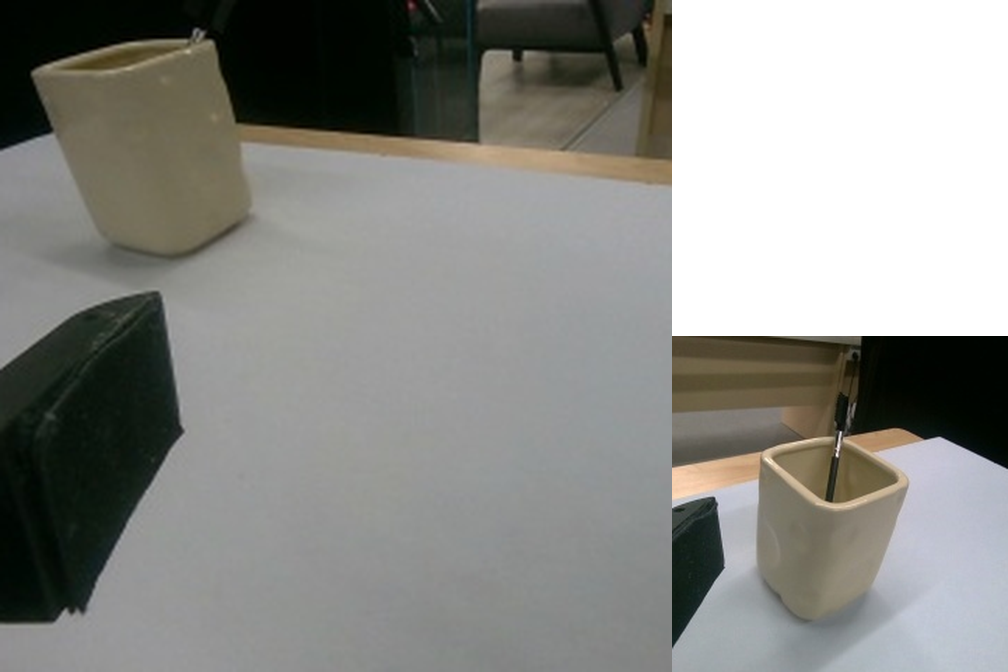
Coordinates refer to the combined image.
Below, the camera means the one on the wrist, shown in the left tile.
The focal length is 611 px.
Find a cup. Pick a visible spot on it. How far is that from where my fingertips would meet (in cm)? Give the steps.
Where the fingertips would meet: pixel (447, 371), depth ≈ 11.2 cm
Cup: pixel (147, 141), depth ≈ 32.4 cm
Forward = object depth − fingertip depth = 32.4 − 11.2 = 21.2 cm
Right of the fingertips ≈ -14.4 cm
Down from the fingertips ≈ -11.0 cm
Distance = √(forward² + right² + down²) = √(21.2² + (-14.4)² + (-11.0)²) = 27.9 cm
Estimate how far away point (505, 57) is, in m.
4.00
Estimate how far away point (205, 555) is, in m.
0.19
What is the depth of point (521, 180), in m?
0.42
